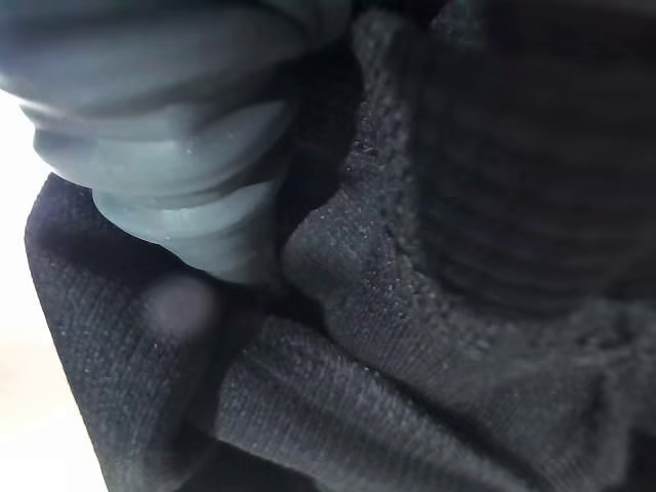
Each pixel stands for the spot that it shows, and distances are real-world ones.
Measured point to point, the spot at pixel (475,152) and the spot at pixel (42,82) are 9.7 centimeters apart.
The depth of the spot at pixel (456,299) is 6.9 centimeters.
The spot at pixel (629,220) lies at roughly 5.3 centimeters from the camera.
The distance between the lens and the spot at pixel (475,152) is 8.1 centimeters.
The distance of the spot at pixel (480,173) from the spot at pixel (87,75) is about 7.8 centimeters.
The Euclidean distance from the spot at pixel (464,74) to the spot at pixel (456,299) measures 5.1 centimeters.
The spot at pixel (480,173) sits 6.2 centimeters from the camera.
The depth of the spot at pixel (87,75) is 6.2 centimeters.
